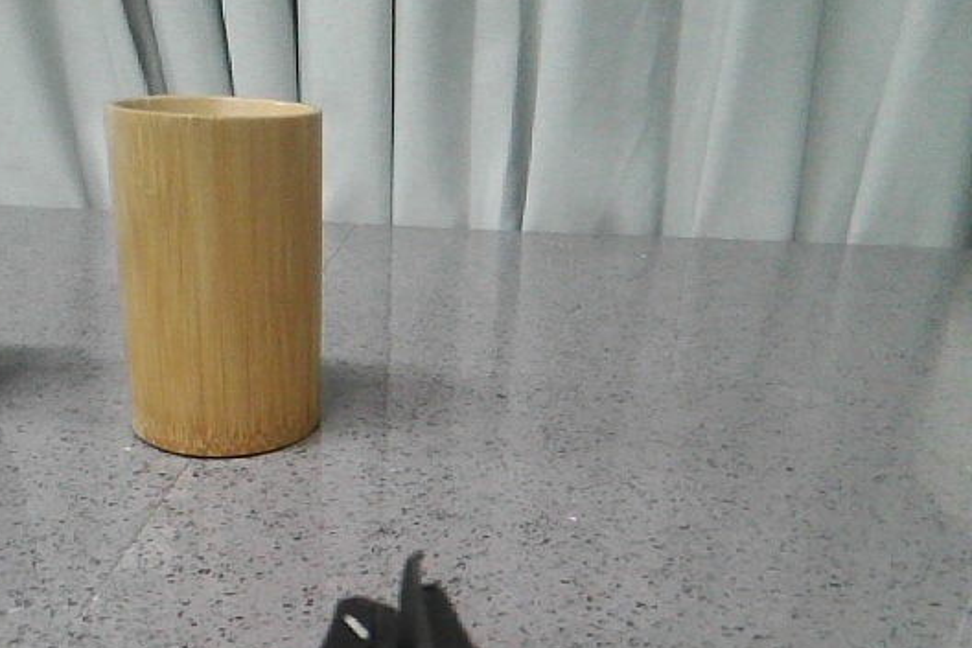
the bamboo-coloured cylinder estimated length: 15 centimetres
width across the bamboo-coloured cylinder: 7 centimetres
